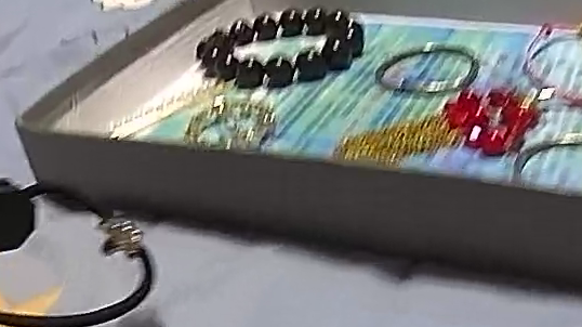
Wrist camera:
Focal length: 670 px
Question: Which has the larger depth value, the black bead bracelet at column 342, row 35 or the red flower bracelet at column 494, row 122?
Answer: black bead bracelet

